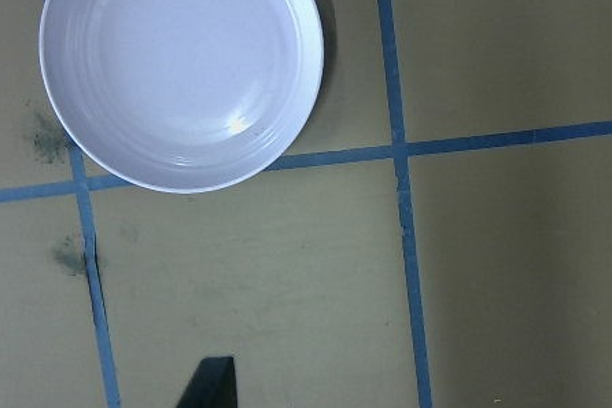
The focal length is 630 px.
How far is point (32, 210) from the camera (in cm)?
48.2
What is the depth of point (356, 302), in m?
0.480
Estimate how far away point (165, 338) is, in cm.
48.8
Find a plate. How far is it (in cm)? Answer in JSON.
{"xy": [181, 36], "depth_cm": 46.2}
